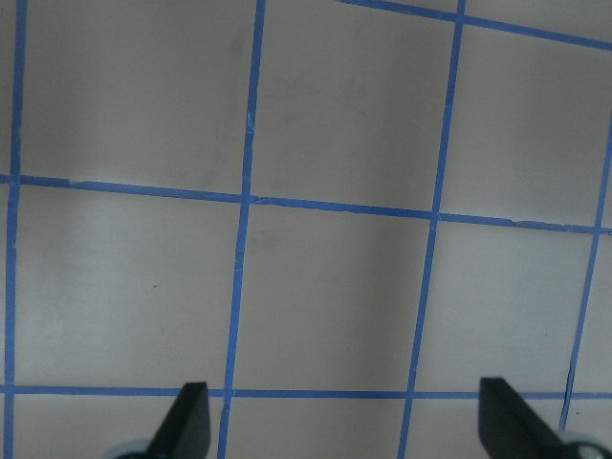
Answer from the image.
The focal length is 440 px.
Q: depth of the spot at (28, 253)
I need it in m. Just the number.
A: 0.484
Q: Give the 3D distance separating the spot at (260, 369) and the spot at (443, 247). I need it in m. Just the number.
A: 0.273
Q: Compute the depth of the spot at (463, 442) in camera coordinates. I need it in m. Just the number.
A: 0.603
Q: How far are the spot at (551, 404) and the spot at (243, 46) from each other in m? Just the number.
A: 0.619
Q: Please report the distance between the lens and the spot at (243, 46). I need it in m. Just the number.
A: 0.491
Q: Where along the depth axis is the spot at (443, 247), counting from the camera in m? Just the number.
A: 0.561
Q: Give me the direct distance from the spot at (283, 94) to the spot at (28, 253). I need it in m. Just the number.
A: 0.332
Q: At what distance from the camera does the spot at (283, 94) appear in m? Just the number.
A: 0.505
